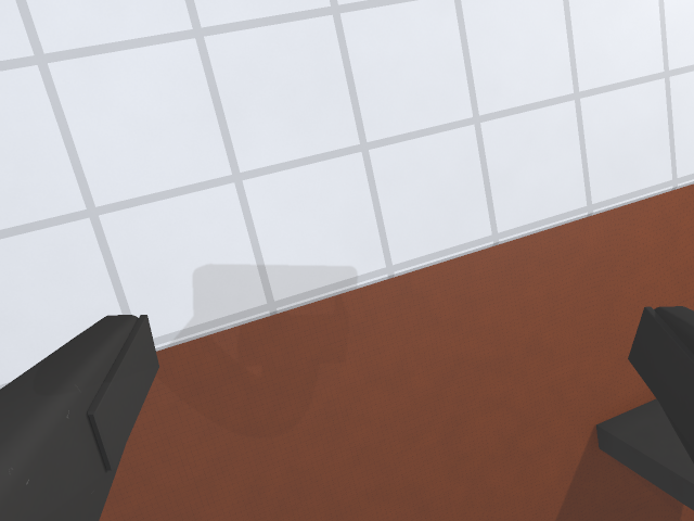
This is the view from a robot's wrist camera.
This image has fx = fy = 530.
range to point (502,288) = 1220 mm
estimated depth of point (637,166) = 289 mm
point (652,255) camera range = 1339 mm
